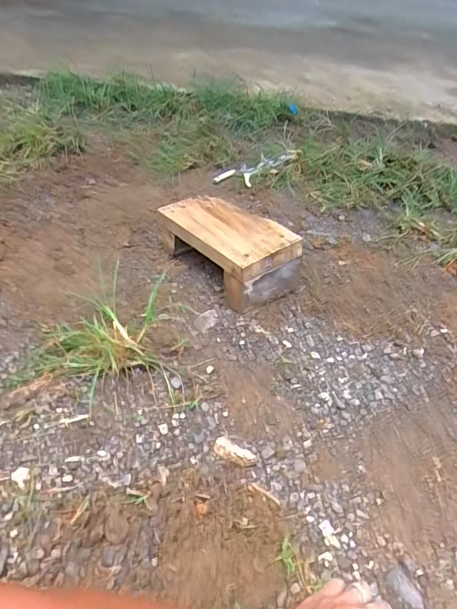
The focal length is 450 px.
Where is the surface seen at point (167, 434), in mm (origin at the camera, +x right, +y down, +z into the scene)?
(-83, 178, 621)

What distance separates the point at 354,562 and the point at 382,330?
1.378 ft

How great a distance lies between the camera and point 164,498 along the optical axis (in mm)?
543

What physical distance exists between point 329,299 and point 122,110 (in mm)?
1218

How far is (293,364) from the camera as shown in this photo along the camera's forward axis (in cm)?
74.0

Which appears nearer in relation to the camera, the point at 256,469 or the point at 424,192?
the point at 256,469

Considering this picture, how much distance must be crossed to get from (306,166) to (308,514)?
1017mm

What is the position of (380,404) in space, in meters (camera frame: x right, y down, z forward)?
(0.228, 0.149, 0.677)

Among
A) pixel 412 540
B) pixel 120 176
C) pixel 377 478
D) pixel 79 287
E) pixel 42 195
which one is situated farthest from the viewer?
pixel 120 176

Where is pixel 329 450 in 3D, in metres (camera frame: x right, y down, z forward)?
(0.136, 0.196, 0.611)

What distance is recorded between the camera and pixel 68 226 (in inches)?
41.09

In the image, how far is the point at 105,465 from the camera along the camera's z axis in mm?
578

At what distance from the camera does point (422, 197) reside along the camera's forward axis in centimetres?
116.1

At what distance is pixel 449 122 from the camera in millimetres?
1659

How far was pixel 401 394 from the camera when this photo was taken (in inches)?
27.34

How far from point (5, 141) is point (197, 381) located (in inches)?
43.71

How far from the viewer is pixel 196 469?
1.875 ft

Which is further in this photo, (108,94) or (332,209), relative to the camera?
(108,94)

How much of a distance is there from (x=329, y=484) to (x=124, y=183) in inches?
38.45

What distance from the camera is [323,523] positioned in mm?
525

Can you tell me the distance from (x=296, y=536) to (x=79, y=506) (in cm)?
25.2

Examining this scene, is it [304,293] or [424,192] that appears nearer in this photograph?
[304,293]

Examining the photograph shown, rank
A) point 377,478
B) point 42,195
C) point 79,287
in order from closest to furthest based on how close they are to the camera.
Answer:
point 377,478
point 79,287
point 42,195
